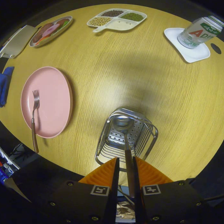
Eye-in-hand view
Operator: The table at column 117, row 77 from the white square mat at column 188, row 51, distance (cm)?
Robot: 21.1 cm
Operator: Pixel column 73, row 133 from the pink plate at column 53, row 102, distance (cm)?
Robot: 10.8 cm
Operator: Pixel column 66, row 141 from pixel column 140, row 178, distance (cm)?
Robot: 24.4 cm
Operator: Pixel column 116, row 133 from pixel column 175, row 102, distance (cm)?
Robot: 16.0 cm
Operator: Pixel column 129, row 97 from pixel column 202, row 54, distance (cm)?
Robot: 26.4 cm
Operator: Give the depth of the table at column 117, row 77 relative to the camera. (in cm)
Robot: 22.3 cm
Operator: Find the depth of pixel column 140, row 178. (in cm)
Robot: 7.9 cm
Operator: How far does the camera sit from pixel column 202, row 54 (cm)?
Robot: 16.5 cm
